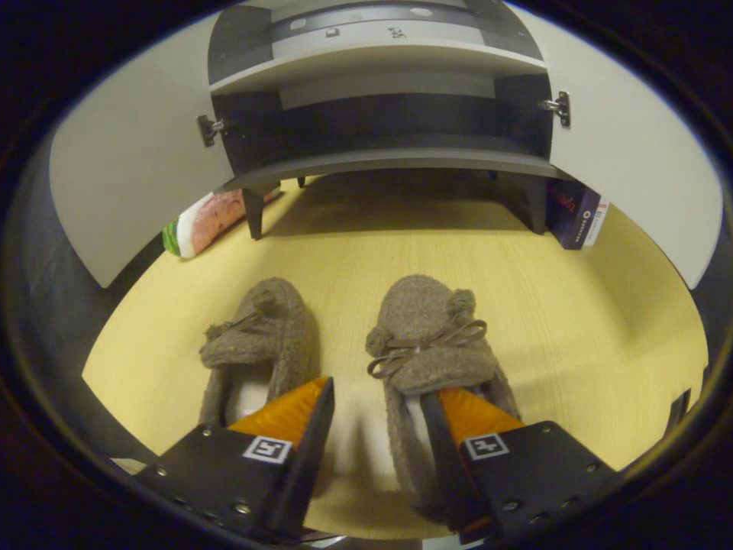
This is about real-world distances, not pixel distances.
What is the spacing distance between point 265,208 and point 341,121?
0.268 m

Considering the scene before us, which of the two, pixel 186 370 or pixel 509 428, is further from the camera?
pixel 186 370

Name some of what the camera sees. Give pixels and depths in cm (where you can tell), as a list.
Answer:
- yellow wooden floor (571, 306): 19.6 cm
- dark box (576, 214): 22.7 cm
- shoe cabinet (382, 69)

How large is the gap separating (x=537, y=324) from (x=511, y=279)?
0.067m

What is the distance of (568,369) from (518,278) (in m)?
0.129

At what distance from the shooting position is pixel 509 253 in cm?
27.0

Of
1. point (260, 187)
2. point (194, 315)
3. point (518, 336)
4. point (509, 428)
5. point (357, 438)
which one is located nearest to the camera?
point (509, 428)

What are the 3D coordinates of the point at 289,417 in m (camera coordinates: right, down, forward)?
(-0.038, 0.076, 0.094)

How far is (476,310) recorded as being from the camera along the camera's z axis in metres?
0.217

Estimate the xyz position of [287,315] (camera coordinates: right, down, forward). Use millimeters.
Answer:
(-64, 37, 189)

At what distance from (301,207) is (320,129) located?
220 mm

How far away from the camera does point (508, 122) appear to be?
1.097ft

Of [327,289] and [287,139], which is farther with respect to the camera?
[287,139]

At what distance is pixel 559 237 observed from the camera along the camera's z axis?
0.274 metres

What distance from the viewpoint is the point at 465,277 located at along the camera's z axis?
251 millimetres

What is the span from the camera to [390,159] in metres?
0.243

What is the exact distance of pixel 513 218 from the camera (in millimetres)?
329

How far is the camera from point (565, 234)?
0.845 feet
